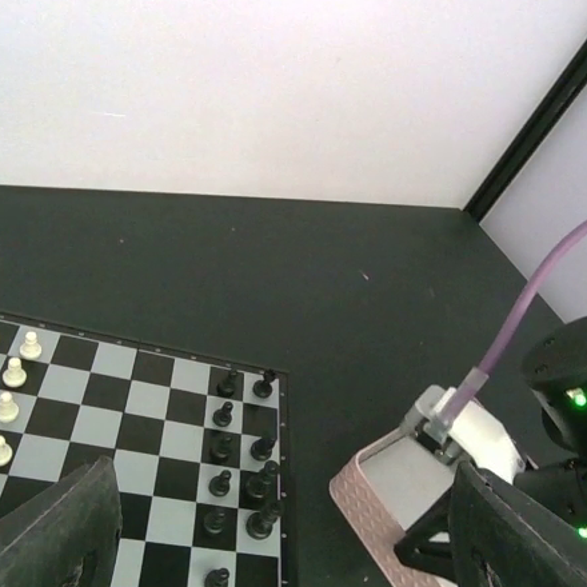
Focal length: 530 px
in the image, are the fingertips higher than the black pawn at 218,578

yes

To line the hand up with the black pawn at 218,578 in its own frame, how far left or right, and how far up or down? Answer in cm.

left by 4.6 centimeters; down by 22.8 centimeters

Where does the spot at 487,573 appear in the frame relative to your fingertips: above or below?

below

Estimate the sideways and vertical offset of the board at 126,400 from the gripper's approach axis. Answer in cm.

left by 12.9 centimeters; down by 16.8 centimeters

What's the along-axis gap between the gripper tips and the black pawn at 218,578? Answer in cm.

15.7 centimeters

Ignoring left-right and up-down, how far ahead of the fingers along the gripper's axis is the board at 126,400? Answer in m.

0.268 meters

